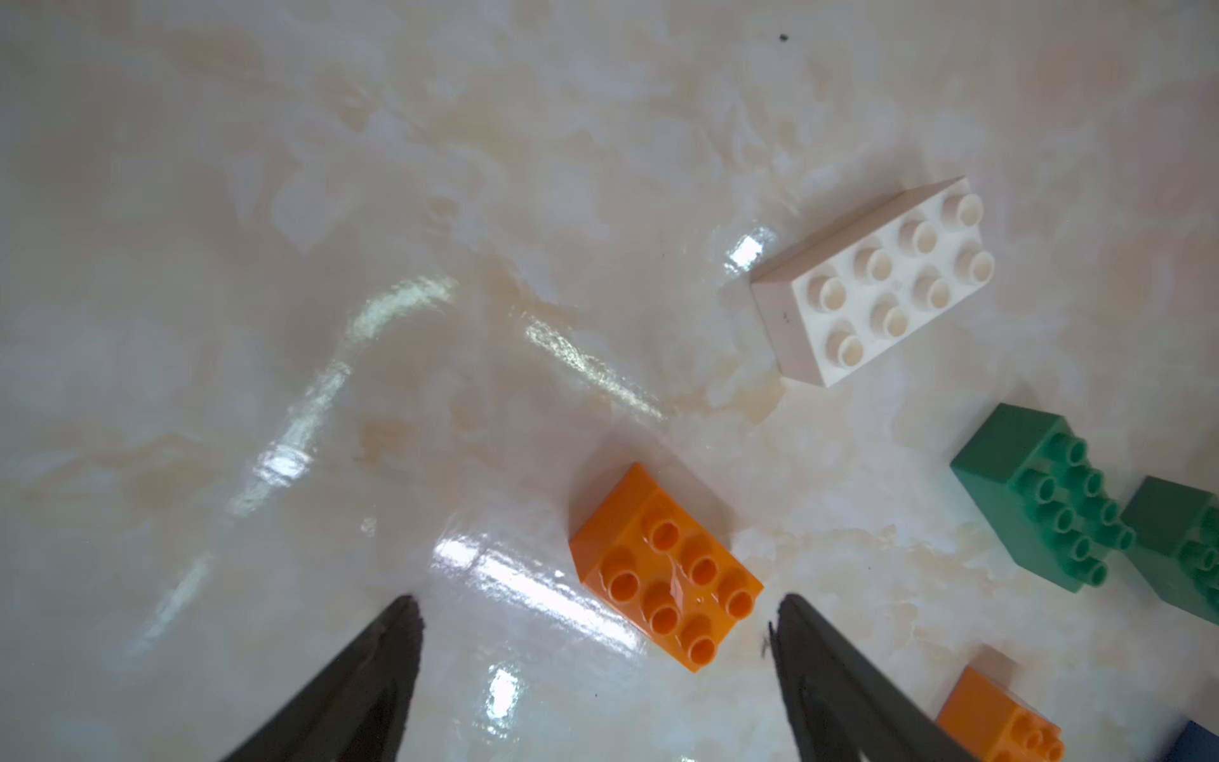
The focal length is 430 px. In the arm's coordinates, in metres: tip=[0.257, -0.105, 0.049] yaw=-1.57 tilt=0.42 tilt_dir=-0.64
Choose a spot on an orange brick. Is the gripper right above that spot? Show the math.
Orange brick: at (654, 564)
Where the gripper would land: (581, 558)
Error right in the picture ≈ 0.020 m
Error up in the picture ≈ -0.003 m
Picture right, in the arm's axes = (cos(yaw), sin(yaw)) = (cos(-1.57), sin(-1.57)) = (0.001, -1.000)
Picture up, in the arm's axes = (-sin(yaw), cos(yaw)) = (1.000, 0.001)
Move = error right * picture right + error up * picture up = 0.020 * (0.001, -1.000) + (-0.003) * (1.000, 0.001) = (-0.003, -0.020) m
New position = tip + move = (0.257, -0.105) + (-0.003, -0.020) = (0.254, -0.125) m
Distance to move = sqrt((-0.003)^2 + (-0.020)^2) = 0.02022 m
Lined up (within 0.02 m)? 0.02022 >= 0.02, so no
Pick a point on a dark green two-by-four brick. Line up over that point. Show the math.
Dark green two-by-four brick: at (1035, 485)
Where the gripper would land: (581, 558)
Error right in the picture ≈ 0.152 m
Error up in the picture ≈ 0.009 m
Picture right, in the arm's axes = (cos(yaw), sin(yaw)) = (cos(-1.57), sin(-1.57)) = (0.001, -1.000)
Picture up, in the arm's axes = (-sin(yaw), cos(yaw)) = (1.000, 0.001)
Move = error right * picture right + error up * picture up = 0.152 * (0.001, -1.000) + 0.009 * (1.000, 0.001) = (0.009, -0.152) m
New position = tip + move = (0.257, -0.105) + (0.009, -0.152) = (0.266, -0.257) m
Distance to move = sqrt(0.009^2 + (-0.152)^2) = 0.152 m
Lined up to begin with (within 0.02 m)? 0.152 >= 0.02, so no
